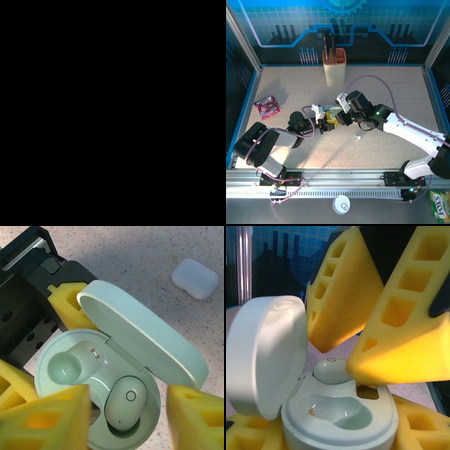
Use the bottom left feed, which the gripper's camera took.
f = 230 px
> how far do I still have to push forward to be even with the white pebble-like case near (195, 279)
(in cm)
22.8 cm.
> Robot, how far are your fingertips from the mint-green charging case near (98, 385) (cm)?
1.5 cm.
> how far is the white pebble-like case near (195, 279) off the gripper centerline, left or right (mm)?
91 mm right.
